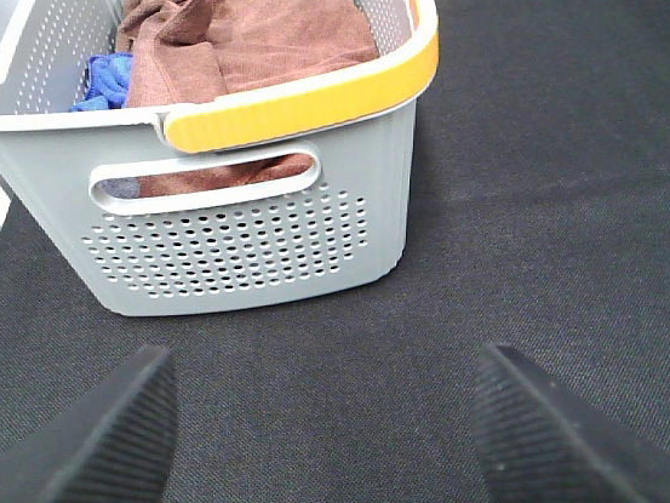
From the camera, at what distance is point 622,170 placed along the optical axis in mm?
487

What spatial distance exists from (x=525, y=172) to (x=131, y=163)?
32.4 cm

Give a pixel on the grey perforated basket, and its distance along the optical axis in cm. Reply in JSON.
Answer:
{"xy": [240, 247], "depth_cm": 37.0}

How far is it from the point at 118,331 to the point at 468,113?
0.351 m

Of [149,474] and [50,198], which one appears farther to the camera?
[50,198]

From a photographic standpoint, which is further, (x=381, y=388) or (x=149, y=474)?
(x=381, y=388)

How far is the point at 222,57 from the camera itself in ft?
1.666

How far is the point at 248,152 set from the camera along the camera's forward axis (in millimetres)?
301

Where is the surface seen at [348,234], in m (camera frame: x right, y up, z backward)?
(0.009, 0.011, -0.383)

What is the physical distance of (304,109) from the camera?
282 mm

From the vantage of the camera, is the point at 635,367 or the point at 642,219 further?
the point at 642,219

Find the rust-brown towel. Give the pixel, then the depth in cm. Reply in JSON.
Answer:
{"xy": [276, 34], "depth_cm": 52.6}

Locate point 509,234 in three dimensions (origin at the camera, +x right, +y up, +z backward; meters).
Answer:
(0.132, 0.013, -0.456)

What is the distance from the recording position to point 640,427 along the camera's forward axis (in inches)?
14.33

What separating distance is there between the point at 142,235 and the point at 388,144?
0.152 meters

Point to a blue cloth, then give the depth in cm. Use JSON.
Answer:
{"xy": [107, 79], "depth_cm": 48.3}

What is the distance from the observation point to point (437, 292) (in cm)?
43.1

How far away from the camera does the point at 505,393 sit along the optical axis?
0.345ft

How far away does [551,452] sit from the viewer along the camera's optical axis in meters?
0.089

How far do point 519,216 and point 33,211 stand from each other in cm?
33.8
